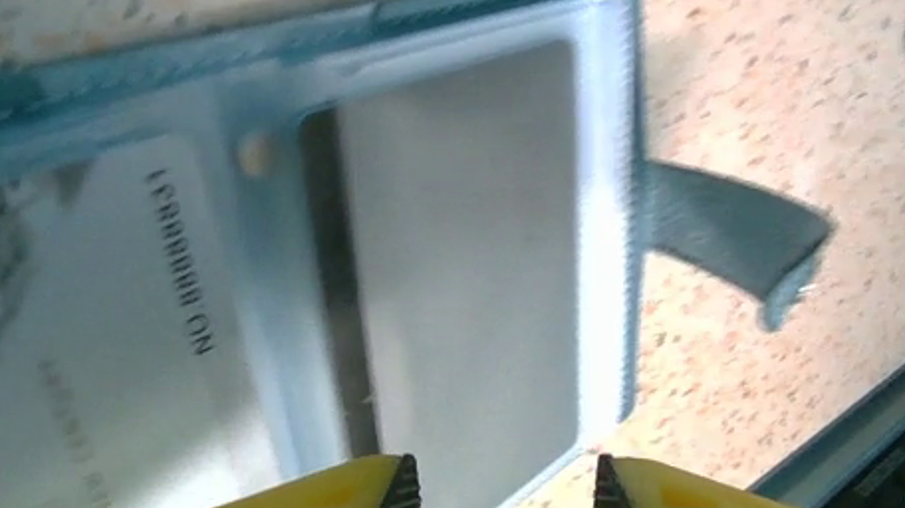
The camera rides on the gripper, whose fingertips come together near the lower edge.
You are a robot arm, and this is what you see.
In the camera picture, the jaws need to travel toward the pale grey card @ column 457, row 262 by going up.
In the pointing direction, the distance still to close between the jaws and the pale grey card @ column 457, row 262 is 4 centimetres.
